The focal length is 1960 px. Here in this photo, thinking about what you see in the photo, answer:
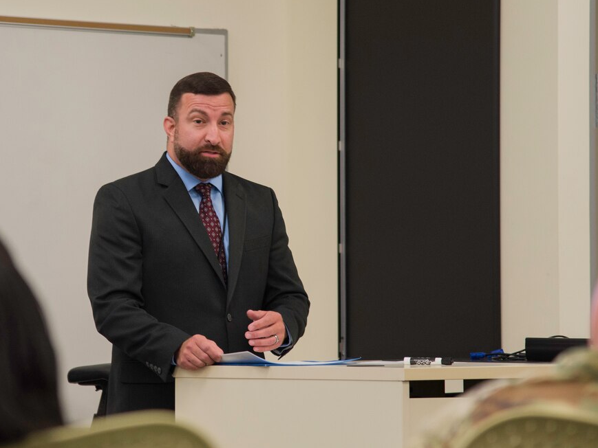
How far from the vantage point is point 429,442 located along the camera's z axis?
2377 mm

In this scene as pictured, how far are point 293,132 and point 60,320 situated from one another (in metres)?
1.65

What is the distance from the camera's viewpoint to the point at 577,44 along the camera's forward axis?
7025 millimetres

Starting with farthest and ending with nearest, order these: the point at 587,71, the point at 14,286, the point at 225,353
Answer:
the point at 587,71 → the point at 225,353 → the point at 14,286

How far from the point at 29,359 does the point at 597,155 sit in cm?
511

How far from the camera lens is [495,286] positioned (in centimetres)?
811

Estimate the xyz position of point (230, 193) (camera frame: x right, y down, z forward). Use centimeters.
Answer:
(-21, -9, 606)

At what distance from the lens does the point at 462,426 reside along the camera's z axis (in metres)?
2.31

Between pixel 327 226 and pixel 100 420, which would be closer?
pixel 100 420

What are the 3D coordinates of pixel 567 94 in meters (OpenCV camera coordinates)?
(0.98, -0.47, 7.12)

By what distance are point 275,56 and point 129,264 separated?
474 cm

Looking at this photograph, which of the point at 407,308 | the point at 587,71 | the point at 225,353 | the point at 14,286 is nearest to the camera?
the point at 14,286

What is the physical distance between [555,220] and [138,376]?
2.25 metres

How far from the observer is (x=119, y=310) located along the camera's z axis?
17.7ft

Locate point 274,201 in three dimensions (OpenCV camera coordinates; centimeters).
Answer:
(-8, -7, 636)

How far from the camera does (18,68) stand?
932 cm

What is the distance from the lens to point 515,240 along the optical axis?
7.88 meters

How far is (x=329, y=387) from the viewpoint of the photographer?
190 inches

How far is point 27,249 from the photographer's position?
30.3ft

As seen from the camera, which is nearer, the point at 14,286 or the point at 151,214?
the point at 14,286

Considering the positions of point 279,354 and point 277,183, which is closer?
point 279,354

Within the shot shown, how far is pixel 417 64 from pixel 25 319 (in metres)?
7.18

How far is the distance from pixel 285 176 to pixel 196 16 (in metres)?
0.95
